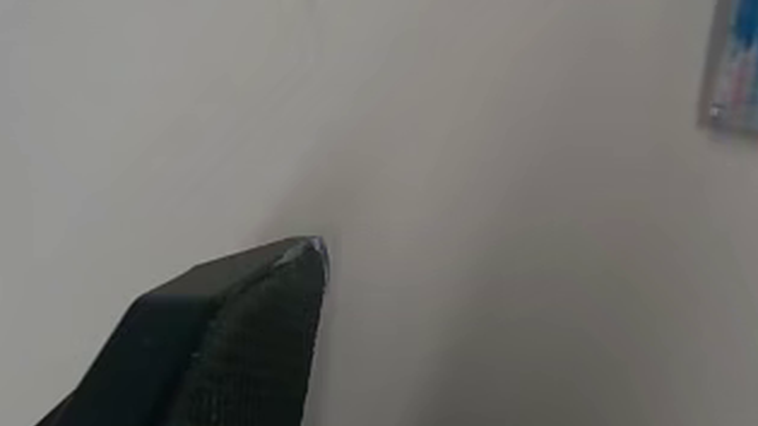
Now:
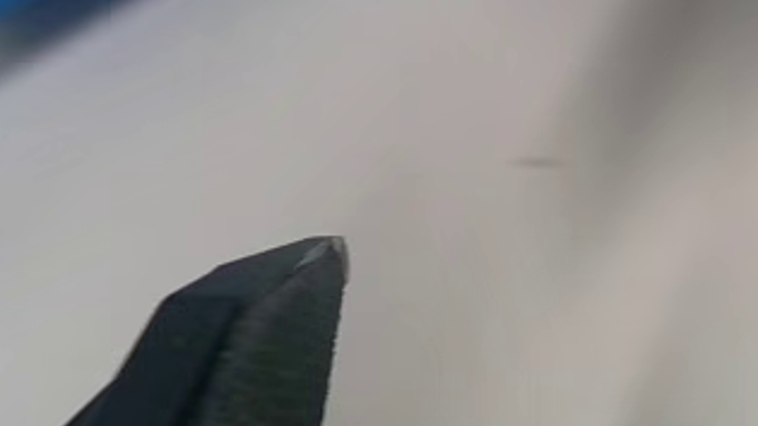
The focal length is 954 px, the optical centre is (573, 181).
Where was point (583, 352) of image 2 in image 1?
out of view
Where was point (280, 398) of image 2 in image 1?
on the gripper
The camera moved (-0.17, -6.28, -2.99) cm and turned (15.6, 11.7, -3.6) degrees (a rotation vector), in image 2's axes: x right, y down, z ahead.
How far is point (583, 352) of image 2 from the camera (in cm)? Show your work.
In image 1: out of view, so can't triangulate
Depth by eye ≈ 19.0 cm
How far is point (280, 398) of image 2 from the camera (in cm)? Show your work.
In image 1: it moves with the camera, so can't triangulate
Depth by eye ≈ 8.0 cm
